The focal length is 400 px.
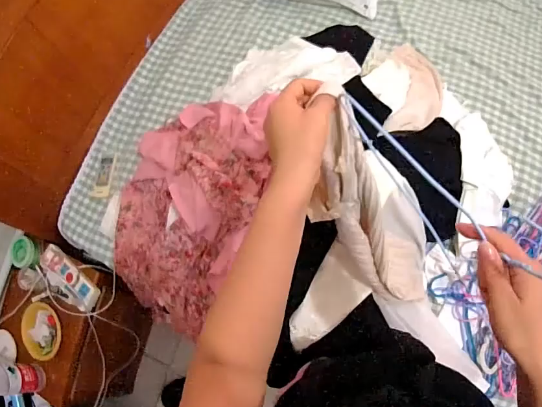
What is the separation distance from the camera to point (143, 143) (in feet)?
3.40

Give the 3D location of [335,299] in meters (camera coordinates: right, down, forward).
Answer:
(0.125, 0.189, 0.766)

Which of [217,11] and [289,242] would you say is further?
[217,11]

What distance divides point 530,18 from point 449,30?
31.0 centimetres

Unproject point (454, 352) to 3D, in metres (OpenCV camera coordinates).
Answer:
(0.379, 0.320, 0.739)

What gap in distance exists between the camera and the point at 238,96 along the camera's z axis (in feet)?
3.05

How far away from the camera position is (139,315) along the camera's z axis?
4.174ft

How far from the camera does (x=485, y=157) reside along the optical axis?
84.8 centimetres

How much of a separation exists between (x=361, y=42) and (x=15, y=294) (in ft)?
4.03

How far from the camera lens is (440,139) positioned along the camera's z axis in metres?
0.86

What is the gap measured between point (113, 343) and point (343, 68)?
96.5 centimetres

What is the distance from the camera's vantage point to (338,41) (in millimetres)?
1062

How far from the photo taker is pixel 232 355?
1.200 ft

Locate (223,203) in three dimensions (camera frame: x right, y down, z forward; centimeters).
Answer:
(-9.7, 0.0, 81.7)

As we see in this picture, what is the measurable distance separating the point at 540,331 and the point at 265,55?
96.4 centimetres

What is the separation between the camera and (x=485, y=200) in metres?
0.81

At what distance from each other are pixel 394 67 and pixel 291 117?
2.114 ft

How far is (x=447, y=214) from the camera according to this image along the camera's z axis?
819 mm

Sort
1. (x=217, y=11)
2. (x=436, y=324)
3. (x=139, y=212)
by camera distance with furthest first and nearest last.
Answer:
(x=217, y=11) > (x=139, y=212) > (x=436, y=324)

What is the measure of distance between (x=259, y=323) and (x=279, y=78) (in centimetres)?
65.9

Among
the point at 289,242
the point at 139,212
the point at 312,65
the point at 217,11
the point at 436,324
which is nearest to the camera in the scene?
the point at 289,242
